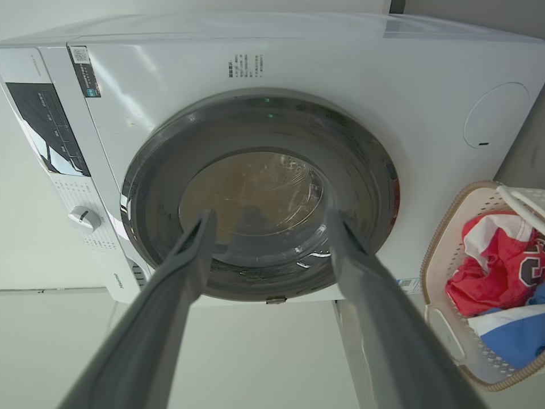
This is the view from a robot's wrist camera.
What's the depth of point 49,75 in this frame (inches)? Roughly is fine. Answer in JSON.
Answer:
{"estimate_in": 14}
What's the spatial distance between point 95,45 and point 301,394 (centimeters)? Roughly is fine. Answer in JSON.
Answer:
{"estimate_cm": 135}
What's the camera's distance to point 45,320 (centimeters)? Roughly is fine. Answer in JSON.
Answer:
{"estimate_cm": 137}
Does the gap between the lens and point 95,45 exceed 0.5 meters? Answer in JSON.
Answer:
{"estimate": false}
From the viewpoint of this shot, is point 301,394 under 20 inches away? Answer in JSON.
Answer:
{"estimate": false}
